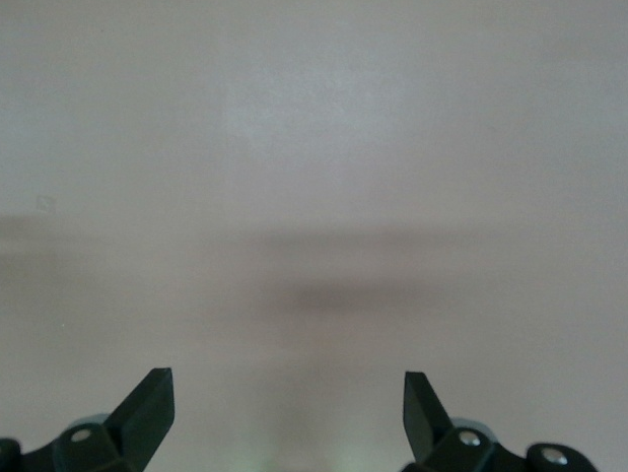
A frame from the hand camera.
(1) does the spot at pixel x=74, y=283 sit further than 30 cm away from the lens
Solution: yes
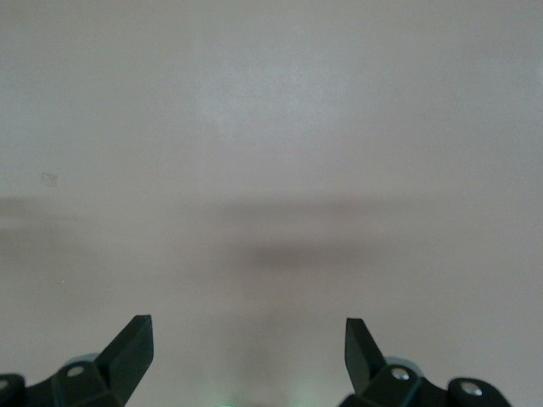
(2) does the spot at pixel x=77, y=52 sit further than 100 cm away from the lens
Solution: no
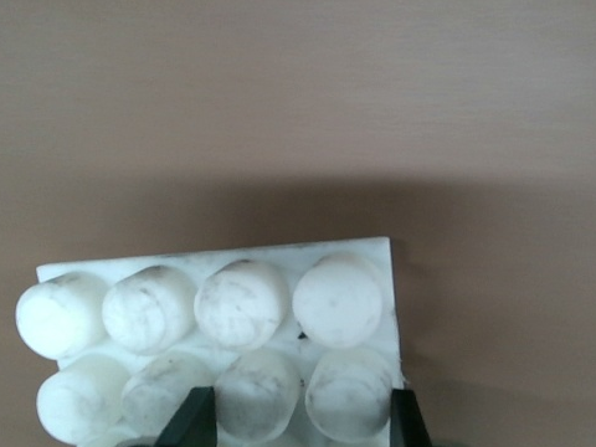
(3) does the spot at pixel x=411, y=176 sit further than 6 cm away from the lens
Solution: yes
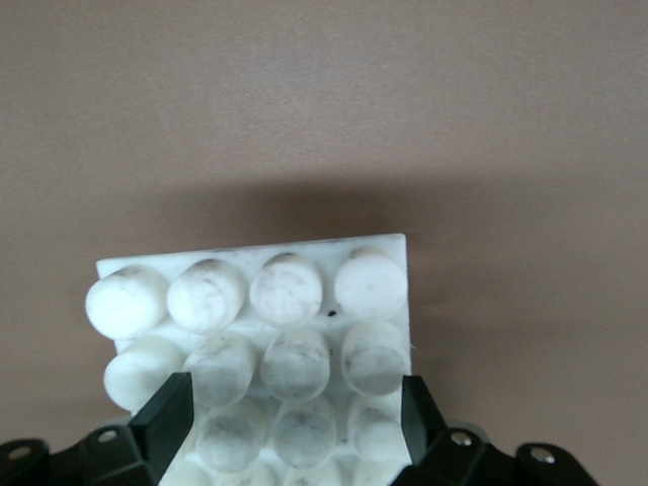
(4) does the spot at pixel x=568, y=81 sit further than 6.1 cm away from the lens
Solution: yes
